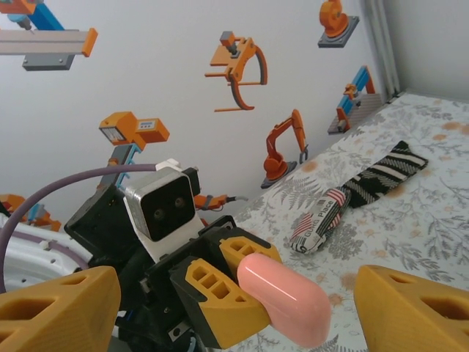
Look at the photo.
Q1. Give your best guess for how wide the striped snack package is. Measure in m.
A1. Something like 0.057 m.

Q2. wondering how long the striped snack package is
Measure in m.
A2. About 0.158 m, I think.

